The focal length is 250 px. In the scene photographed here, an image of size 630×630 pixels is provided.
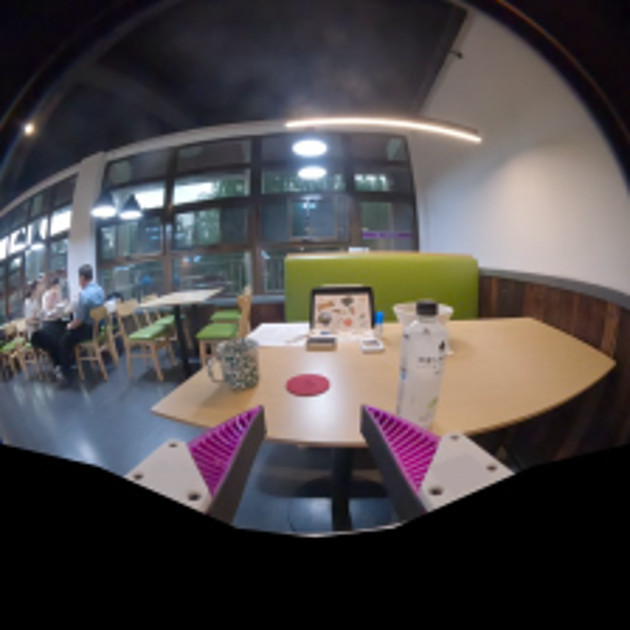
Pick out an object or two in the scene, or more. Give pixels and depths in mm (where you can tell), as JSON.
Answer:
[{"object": "round red coaster", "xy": [307, 386], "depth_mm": 498}, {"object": "green bench seat", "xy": [381, 285], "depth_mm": 1474}, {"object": "light wooden table", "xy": [493, 372], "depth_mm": 453}, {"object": "clear water bottle", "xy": [423, 364]}, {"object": "patterned cup", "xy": [237, 361], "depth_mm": 461}]

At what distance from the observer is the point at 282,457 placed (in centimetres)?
120.3

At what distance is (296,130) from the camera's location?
2644 millimetres

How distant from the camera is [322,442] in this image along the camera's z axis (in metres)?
0.329

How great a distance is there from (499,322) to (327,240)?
2693 mm

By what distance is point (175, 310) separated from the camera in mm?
2182

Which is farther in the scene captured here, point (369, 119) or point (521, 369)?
point (369, 119)

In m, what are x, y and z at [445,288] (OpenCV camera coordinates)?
(0.846, -0.166, 1.449)

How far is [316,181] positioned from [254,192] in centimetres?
87.0

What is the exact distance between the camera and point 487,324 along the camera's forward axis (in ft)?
2.695

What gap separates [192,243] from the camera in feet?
10.257

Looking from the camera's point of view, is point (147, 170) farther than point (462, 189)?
Yes

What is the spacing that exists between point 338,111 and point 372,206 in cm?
147.6

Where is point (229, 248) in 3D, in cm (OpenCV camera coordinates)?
(-121.7, -90.2, 319.6)

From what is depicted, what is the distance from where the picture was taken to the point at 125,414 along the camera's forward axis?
4.448 feet

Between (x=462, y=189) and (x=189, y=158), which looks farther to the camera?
(x=189, y=158)

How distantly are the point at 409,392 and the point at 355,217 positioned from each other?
10.627ft

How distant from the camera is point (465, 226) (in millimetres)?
1910
